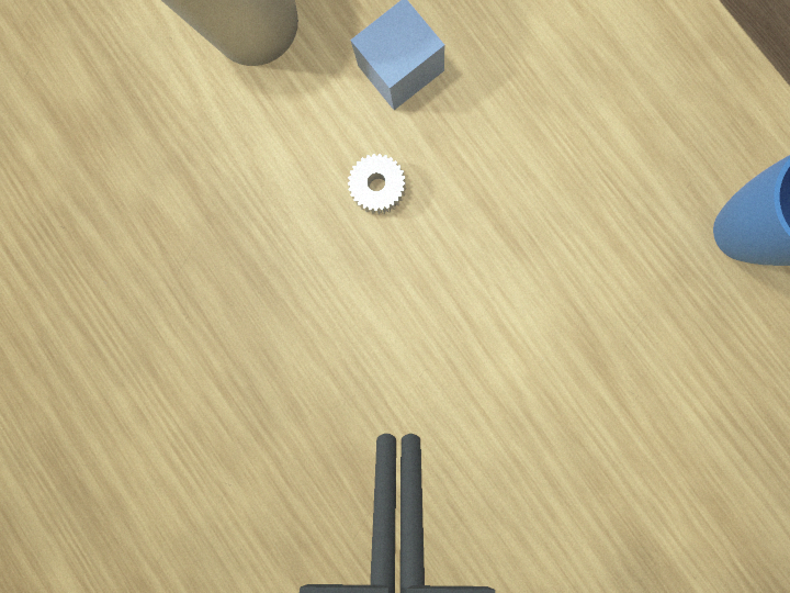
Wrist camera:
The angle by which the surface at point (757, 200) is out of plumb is 2°.
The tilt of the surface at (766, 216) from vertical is 1°.
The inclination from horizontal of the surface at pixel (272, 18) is 83°.
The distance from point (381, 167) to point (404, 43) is 7.9 cm.
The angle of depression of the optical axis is 84°.
